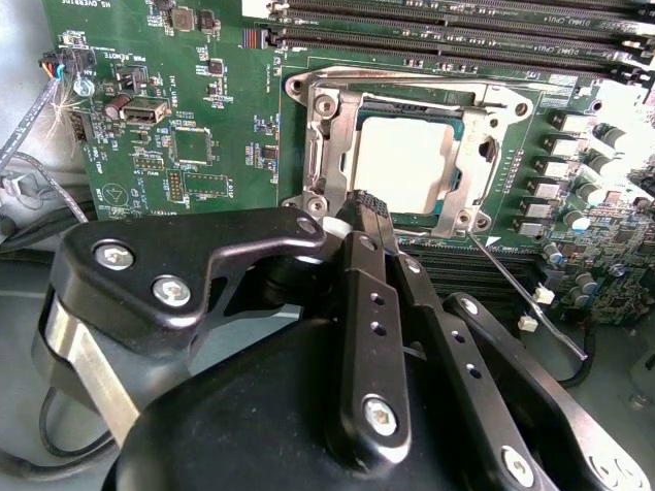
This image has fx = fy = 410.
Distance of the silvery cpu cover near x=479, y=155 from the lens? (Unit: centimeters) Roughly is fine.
16 cm
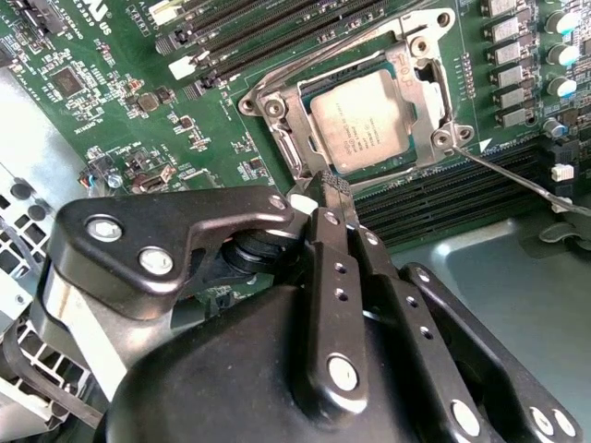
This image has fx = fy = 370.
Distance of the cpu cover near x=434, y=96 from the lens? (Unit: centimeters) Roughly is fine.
16 cm
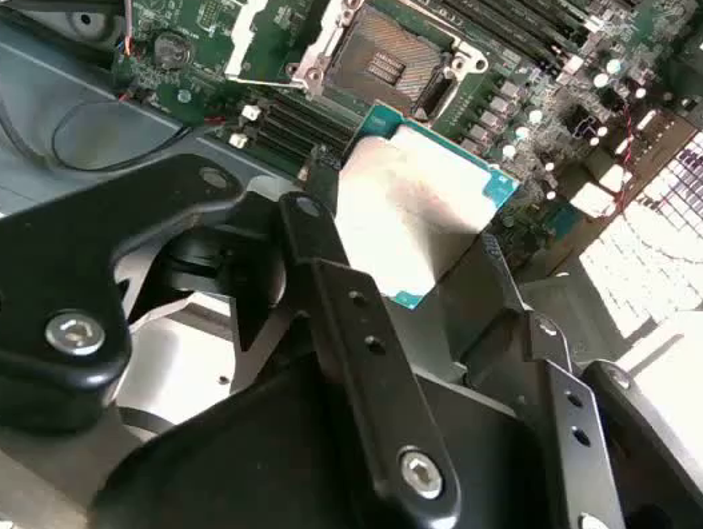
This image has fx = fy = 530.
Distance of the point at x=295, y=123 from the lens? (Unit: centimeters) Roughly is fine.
32 cm
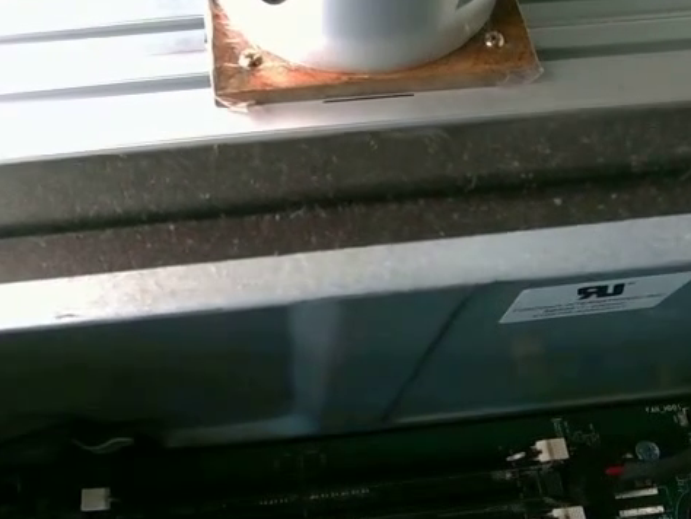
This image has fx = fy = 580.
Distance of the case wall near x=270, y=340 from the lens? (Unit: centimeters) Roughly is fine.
11 cm
